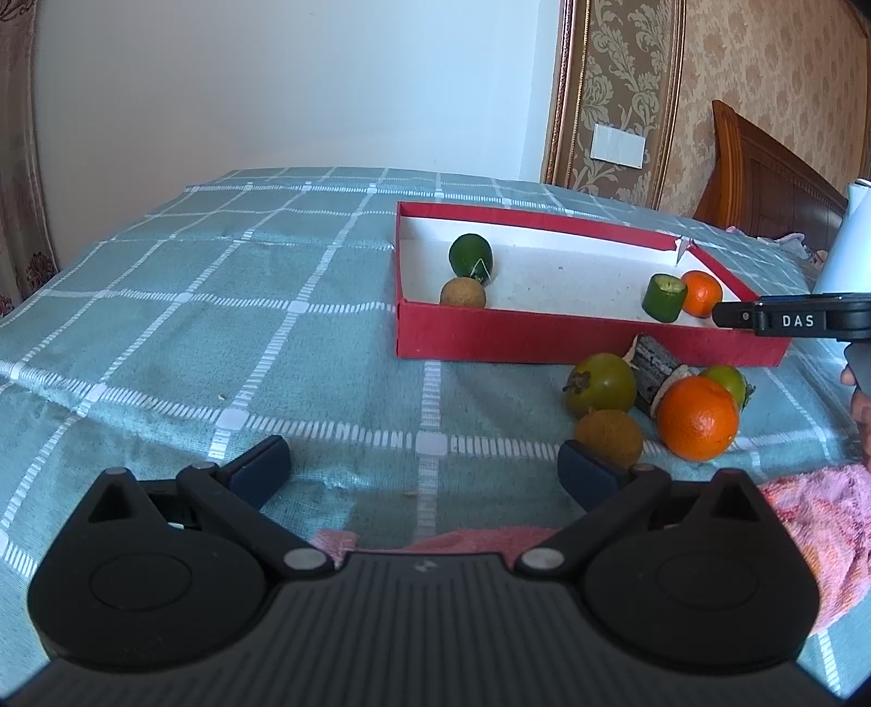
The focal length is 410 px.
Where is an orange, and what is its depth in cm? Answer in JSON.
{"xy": [697, 416], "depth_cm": 14.7}
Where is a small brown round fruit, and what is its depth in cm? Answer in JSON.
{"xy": [461, 290], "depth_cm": 23.0}
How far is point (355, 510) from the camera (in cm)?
13.4
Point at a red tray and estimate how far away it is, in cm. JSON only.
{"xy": [566, 288], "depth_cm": 29.5}
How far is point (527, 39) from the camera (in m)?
0.71
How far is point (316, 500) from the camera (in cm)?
13.6
